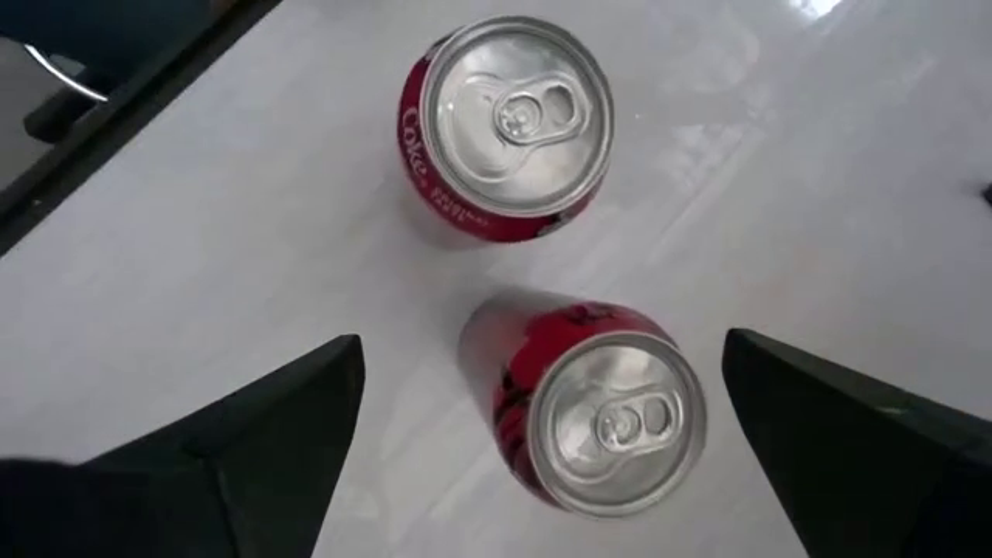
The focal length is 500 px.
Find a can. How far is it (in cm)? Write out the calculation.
Position in the image: (504, 124)
Edge pixels: (397, 129), (613, 129)
Span in pixels = 613 - 397 = 216 px
Physical span: about 6.3 cm
Depth = focal length * physical span / span in pixels = 500 * 6.3 / 216 = 14.6 cm
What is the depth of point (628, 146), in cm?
28.3
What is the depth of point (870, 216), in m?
0.312
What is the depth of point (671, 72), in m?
0.287
